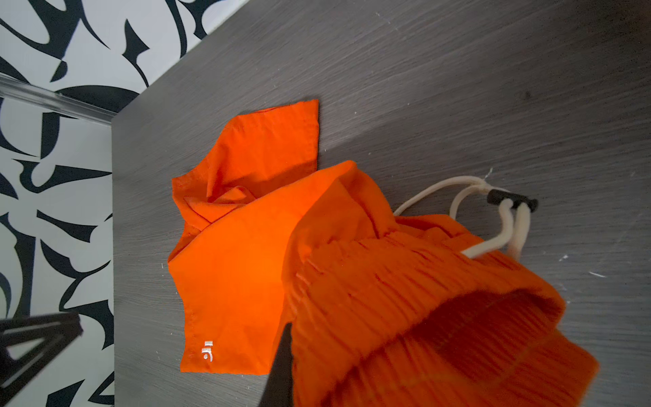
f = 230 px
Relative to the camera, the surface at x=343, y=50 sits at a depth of 26.0 cm.
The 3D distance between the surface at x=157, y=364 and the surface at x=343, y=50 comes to 59.7 cm.
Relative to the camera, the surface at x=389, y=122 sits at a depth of 22.9 cm.
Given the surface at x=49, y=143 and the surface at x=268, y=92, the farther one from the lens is the surface at x=49, y=143.
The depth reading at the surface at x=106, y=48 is 45.5 cm.
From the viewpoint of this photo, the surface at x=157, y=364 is 44.6 cm away.
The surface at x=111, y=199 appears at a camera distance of 65.1 cm.
